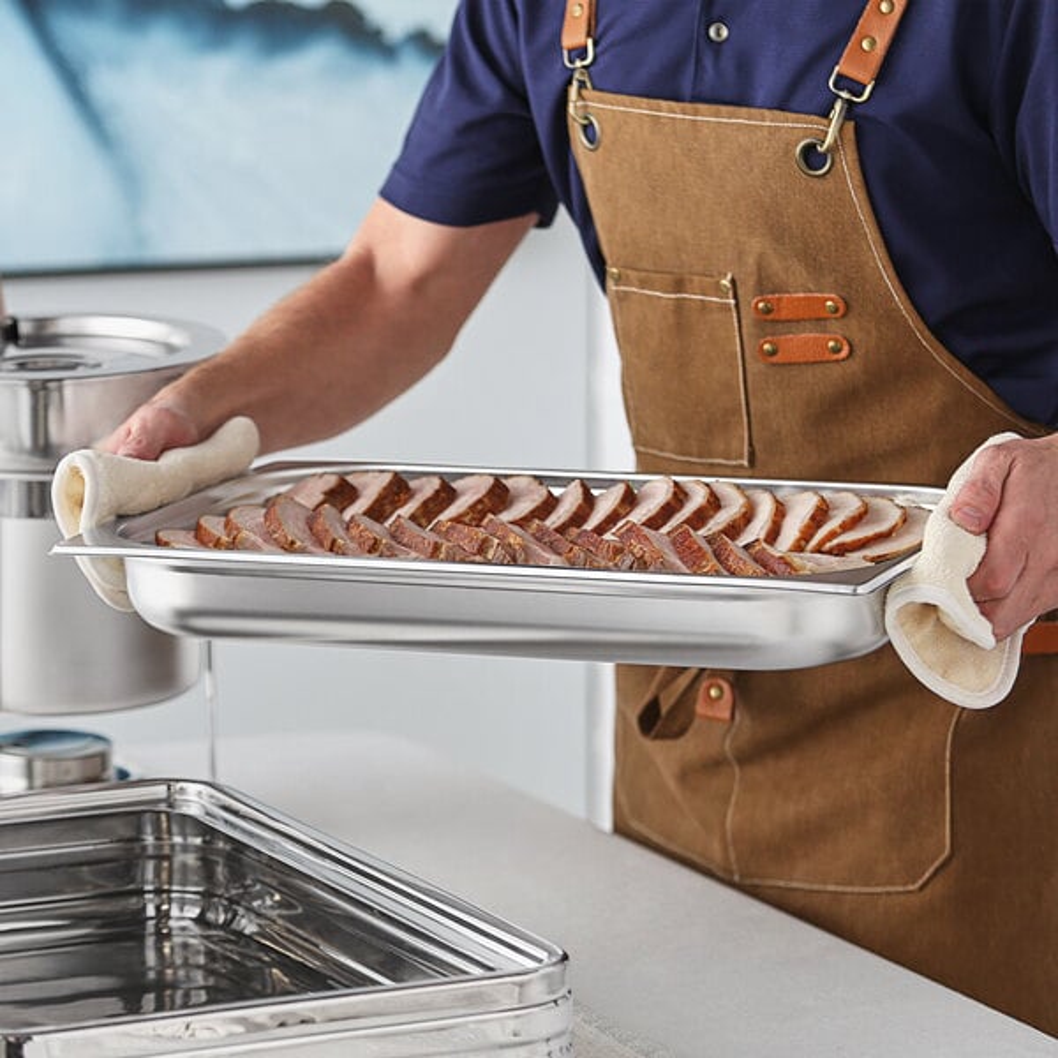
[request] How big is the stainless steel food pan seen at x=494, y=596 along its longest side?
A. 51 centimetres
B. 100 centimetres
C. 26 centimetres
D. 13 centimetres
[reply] A
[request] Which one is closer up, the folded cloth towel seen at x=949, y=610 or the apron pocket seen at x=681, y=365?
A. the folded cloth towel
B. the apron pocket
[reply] A
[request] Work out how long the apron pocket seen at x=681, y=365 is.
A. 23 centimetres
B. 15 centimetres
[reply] B
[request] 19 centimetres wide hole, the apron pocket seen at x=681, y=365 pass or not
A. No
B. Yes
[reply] B
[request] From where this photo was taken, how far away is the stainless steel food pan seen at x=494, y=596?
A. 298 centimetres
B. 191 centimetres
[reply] B
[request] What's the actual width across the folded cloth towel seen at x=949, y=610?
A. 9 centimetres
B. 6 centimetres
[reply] A
